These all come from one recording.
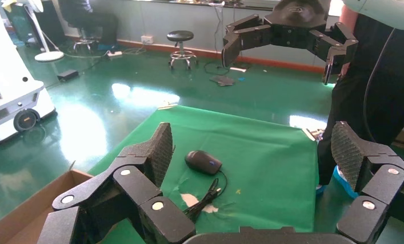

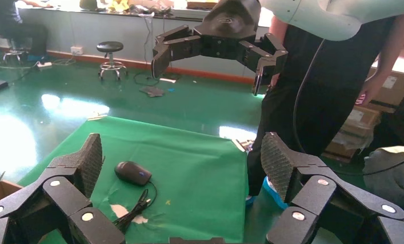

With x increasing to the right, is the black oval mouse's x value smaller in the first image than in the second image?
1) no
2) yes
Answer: 1)
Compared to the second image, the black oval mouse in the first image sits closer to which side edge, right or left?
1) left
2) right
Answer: 2)
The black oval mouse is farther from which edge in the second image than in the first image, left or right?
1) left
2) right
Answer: 2)
